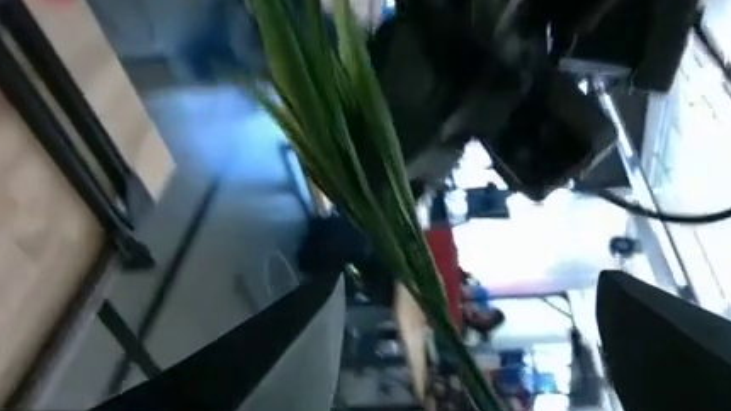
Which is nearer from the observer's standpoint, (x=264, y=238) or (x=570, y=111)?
(x=570, y=111)

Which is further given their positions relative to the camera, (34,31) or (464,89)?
(34,31)

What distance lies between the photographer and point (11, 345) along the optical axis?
1.907ft

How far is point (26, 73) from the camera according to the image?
1.994ft

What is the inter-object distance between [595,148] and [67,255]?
0.614m

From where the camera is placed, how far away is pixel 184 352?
2343 mm

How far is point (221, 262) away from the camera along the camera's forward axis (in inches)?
105.81

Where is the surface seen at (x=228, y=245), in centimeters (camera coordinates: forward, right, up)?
(277.1, -65.1, -19.3)

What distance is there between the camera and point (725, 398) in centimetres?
6.5

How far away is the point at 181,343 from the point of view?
2.323m

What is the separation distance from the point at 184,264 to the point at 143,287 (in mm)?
279

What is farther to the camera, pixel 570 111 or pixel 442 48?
pixel 570 111

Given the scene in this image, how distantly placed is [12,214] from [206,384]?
627 mm

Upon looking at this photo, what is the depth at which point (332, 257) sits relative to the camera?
3.645 meters

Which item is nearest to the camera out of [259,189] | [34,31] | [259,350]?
[259,350]

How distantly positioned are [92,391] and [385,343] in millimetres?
1712

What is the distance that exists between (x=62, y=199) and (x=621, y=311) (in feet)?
2.247

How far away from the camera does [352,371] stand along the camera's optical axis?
3368 millimetres

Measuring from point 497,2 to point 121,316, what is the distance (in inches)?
80.45

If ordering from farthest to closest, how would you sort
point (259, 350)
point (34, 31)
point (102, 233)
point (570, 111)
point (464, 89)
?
point (102, 233) > point (34, 31) > point (570, 111) > point (464, 89) > point (259, 350)

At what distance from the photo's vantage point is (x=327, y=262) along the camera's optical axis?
11.967ft

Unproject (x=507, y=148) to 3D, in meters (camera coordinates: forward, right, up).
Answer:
(0.251, 0.066, 0.027)

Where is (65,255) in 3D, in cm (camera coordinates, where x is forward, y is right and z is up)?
(65.6, -33.1, -5.6)
